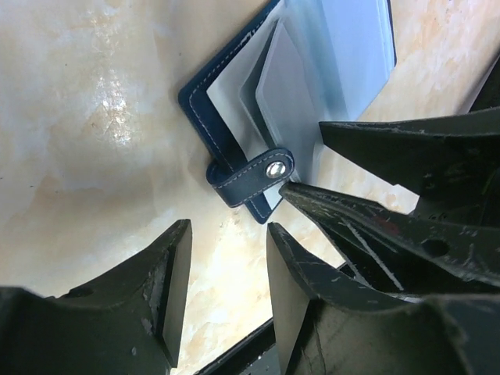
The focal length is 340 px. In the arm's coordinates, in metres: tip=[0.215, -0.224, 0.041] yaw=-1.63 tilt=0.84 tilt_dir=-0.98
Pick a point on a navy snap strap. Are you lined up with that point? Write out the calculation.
Navy snap strap: pixel (238, 185)
Where the gripper would land if it went straight down: (188, 209)
Error right in the picture ≈ 0.015 m
Error up in the picture ≈ 0.015 m
Picture right, in the arm's axes = (cos(yaw), sin(yaw)) = (cos(-1.63), sin(-1.63)) = (-0.059, -0.998)
Picture up, in the arm's axes = (-sin(yaw), cos(yaw)) = (0.998, -0.059)
Move = error right × picture right + error up × picture up = 0.015 × (-0.059, -0.998) + 0.015 × (0.998, -0.059) = (0.014, -0.016) m
Target = tip + move = (0.215, -0.224) + (0.014, -0.016) = (0.229, -0.240) m
Length of the move = √(0.014² + (-0.016)²) = 0.021 m
Lined up (within 0.02 m)? 0.021 ≥ 0.02, so no
